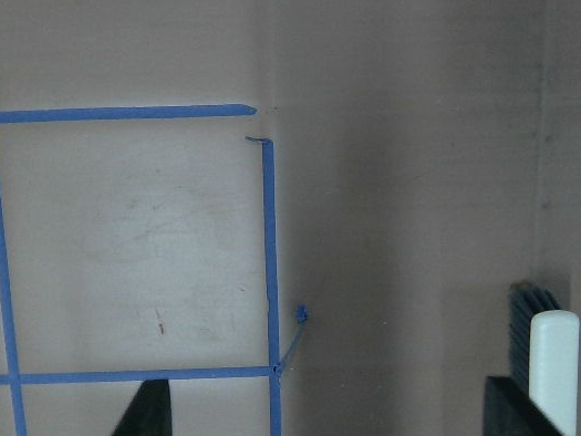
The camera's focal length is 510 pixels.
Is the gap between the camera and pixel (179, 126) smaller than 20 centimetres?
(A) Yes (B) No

B

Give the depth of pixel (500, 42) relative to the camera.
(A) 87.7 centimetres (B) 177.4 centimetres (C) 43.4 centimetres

C

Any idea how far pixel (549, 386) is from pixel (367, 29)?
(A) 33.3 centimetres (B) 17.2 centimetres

A

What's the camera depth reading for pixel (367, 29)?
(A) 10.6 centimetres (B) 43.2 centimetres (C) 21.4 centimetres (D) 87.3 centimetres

B

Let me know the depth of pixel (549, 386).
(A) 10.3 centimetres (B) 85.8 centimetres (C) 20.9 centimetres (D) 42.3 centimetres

D

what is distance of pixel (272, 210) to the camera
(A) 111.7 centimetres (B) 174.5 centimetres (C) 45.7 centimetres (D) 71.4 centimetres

C

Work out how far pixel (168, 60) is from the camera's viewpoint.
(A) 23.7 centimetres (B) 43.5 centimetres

B

